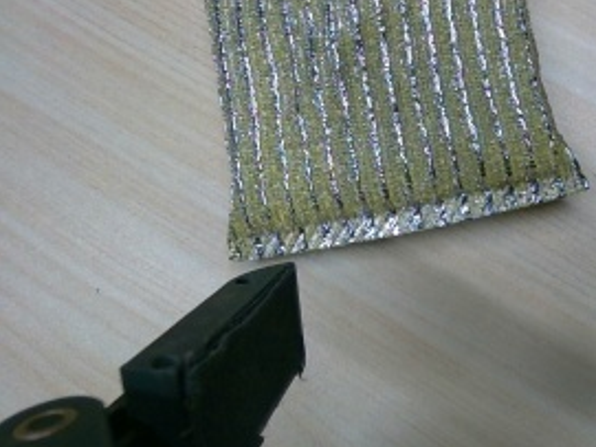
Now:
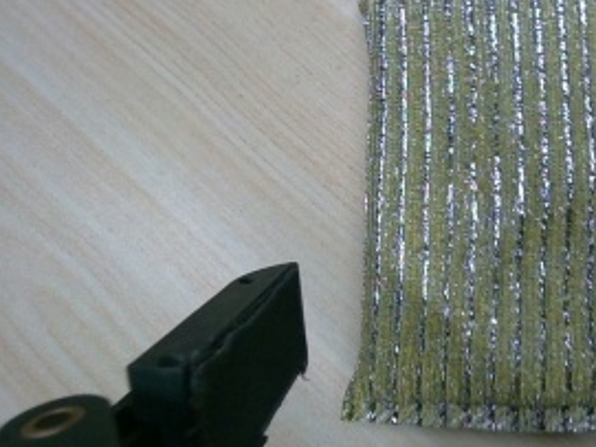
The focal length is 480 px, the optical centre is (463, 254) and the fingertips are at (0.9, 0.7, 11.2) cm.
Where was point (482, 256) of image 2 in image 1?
[325, 60]
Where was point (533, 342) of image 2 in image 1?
[390, 137]
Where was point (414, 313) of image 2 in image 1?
[272, 134]
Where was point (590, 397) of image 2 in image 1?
[457, 181]
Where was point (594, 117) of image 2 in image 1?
out of view
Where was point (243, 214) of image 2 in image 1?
[104, 94]
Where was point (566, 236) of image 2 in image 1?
[404, 30]
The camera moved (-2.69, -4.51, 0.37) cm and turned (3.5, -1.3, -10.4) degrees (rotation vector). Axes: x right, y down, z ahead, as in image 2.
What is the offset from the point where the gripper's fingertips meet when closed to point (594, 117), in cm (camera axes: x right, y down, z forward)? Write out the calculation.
In image 1: out of view, so can't triangulate
Depth ≈ 14.4 cm
Right of the camera = (x − centre x) × depth / focal length = (594 − 463) × 14.4 / 480 = 3.9 cm
Down from the camera = (y − centre y) × depth / focal length = (117 − 254) × 14.4 / 480 = -4.1 cm
Offset = (right, down, depth) − fingertips = (3.9, -4.1, 14.4) − (0.9, 0.7, 11.2) = (3.0, -4.8, 3.2) cm
Would the fingertips close on that exact spot? no
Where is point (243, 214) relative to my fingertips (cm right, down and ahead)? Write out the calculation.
In image 1: (104, 94)
Lens distortion: small
Corrected for the turn = (104, 94) rotated by (-3.5, 1.3, 10.4) degrees = (159, 70)
Parallax in y = 70 − 214 = -144 px
Pixels from centre = 70 − 254 = -184 px
Depth = (focal length × move down − pixels from centre × move ahead) / parallax = (480 × (-4.51) − (-184) × 0.37) / (-144) = (-2164.8 − (-68.08)) / (-144) = -2096.72 / (-144) = 14.6 cm
Right of the camera = (x − centre x) × depth / focal length = (243 − 463) × 14.6 / 480 = -6.7 cm
Down from the camera = (y − centre y) × depth / focal length = (214 − 254) × 14.6 / 480 = -1.2 cm
Offset = (right, down, depth) − fingertips = (-6.7, -1.2, 14.6) − (0.9, 0.7, 11.2) = (-7.6, -1.9, 3.4) cm
Would the fingertips close on that exact spot? no
